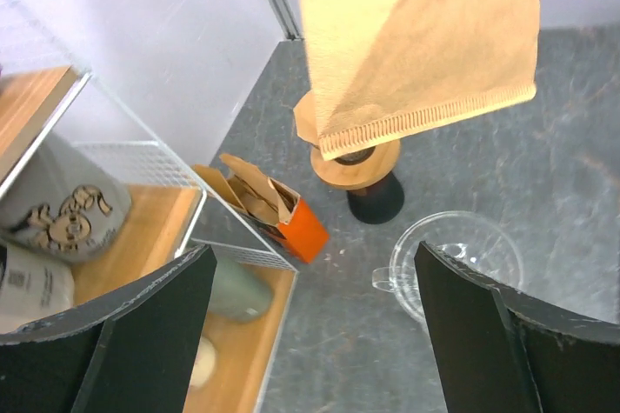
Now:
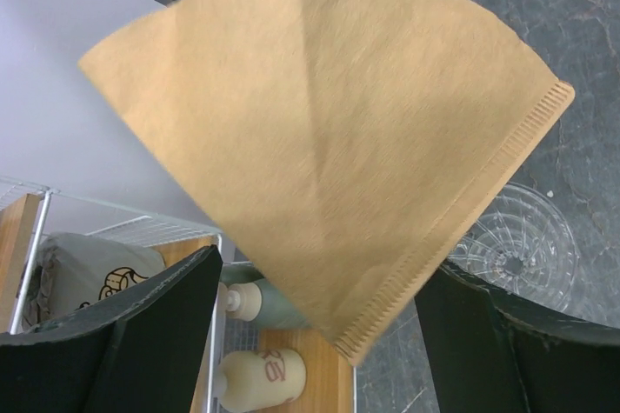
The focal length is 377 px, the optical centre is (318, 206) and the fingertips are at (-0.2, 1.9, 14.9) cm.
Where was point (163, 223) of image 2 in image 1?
[162, 157]
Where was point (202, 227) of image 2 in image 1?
[194, 176]
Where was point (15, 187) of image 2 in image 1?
[59, 54]
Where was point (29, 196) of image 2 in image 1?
[67, 73]
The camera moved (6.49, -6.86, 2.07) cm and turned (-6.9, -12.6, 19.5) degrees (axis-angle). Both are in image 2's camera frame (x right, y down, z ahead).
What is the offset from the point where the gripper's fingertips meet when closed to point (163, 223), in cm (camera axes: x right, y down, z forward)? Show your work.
Match in image 1: (162, 157)
Lens distortion: small
Corrected for the turn = (162, 157) rotated by (6.9, 12.6, -19.5) degrees = (235, 155)
Parallax in x = 235 - 163 = 72 px
Pixels from centre = 235 - 318 = -83 px
Depth = (focal length * move right - pixels from centre * move ahead) / parallax = (377 * 6.49 - (-83) * 2.07) / 72 = (2446.73 - (-171.81)) / 72 = 2618.54 / 72 = 36.4 cm
Right of the camera = (x - centre x) * depth / focal length = (163 - 318) * 36.4 / 377 = -15.0 cm
Down from the camera = (y - centre y) * depth / focal length = (223 - 206) * 36.4 / 377 = 1.6 cm
Offset = (right, down, depth) - fingertips = (-15.0, 1.6, 36.4) - (-0.2, 1.9, 14.9) = (-14.8, -0.3, 21.5) cm
Between the fingers? no
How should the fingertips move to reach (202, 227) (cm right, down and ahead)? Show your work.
Match in image 1: (194, 176)
Lens distortion: small
Corrected for the turn = (194, 176) rotated by (6.9, 12.6, -19.5) degrees = (269, 161)
Parallax in x = 269 - 202 = 67 px
Pixels from centre = 269 - 318 = -49 px
Depth = (focal length * move right - pixels from centre * move ahead) / parallax = (377 * 6.49 - (-49) * 2.07) / 67 = (2446.73 - (-101.43)) / 67 = 2548.16 / 67 = 38.0 cm
Right of the camera = (x - centre x) * depth / focal length = (202 - 318) * 38.0 / 377 = -11.7 cm
Down from the camera = (y - centre y) * depth / focal length = (227 - 206) * 38.0 / 377 = 2.1 cm
Offset = (right, down, depth) - fingertips = (-11.7, 2.1, 38.0) - (-0.2, 1.9, 14.9) = (-11.5, 0.2, 23.1) cm
Between the fingers? no
